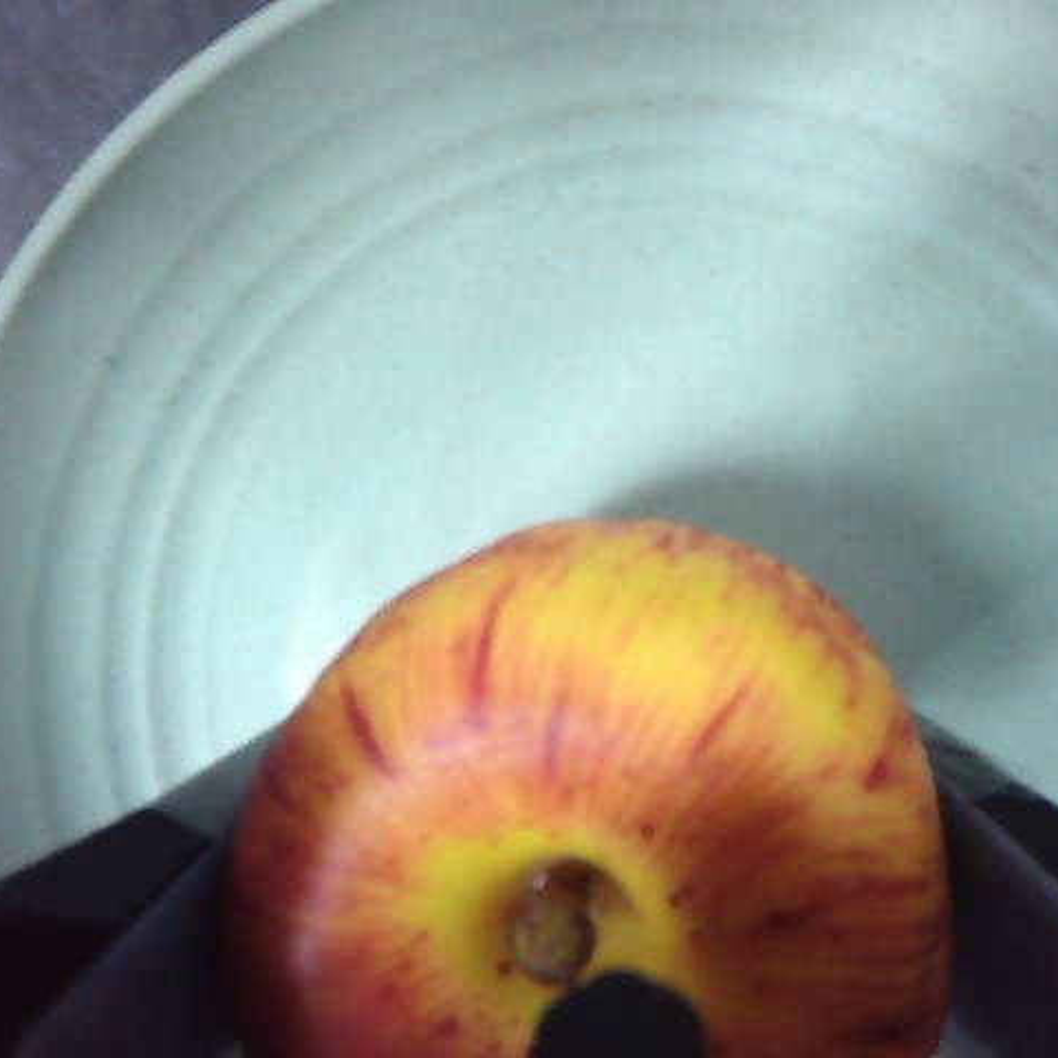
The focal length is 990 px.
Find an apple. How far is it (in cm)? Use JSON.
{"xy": [613, 748], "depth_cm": 7.7}
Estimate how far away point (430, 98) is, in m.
0.13
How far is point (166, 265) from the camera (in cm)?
13.4
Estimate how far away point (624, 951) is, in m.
0.08
